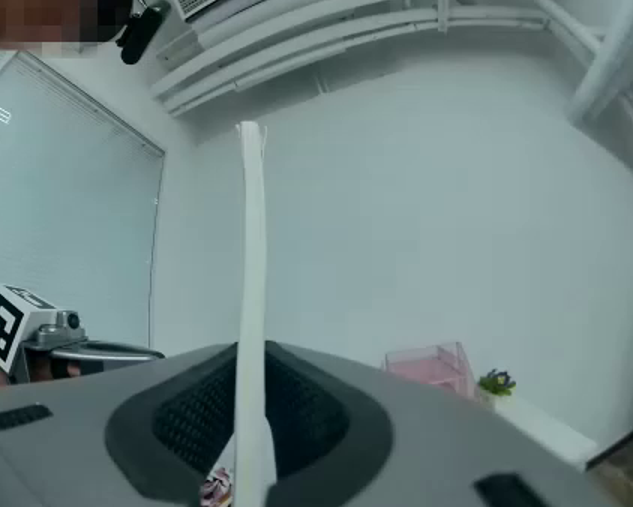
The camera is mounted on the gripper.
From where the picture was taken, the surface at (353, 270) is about 42.4 in away.
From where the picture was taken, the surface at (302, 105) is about 50.8 in away.
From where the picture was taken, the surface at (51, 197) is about 18.7 in away.
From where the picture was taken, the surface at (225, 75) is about 40.5 in away.
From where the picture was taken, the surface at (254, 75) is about 42.5 in away.
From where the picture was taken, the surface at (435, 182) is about 42.2 in away.
